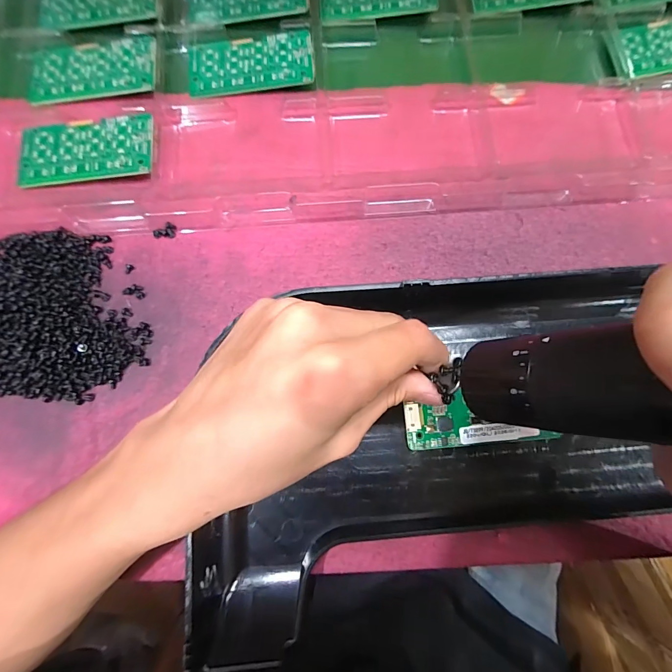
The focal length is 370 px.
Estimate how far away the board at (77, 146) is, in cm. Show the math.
Endpoints: (19, 159), (153, 142)
Physical size ≈ 9.5 cm
Size in the image = √((153 - 19)² + (159 - 142)²) = 135 px
Depth = focal length × physical size / size in the image = 370 × 9.5 / 135 = 26.0 cm
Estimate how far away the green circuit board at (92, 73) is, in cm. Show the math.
Endpoints: (29, 78), (155, 61)
Physical size ≈ 9.4 cm
Size in the image = √((155 - 29)² + (78 - 61)²) = 127 px
Depth = focal length × physical size / size in the image = 370 × 9.4 / 127 = 27.4 cm
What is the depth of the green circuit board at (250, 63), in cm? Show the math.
Endpoints: (188, 72), (313, 56)
Physical size ≈ 9.6 cm
Size in the image = √((313 - 188)² + (72 - 56)²) = 126 px
Depth = focal length × physical size / size in the image = 370 × 9.6 / 126 = 28.2 cm
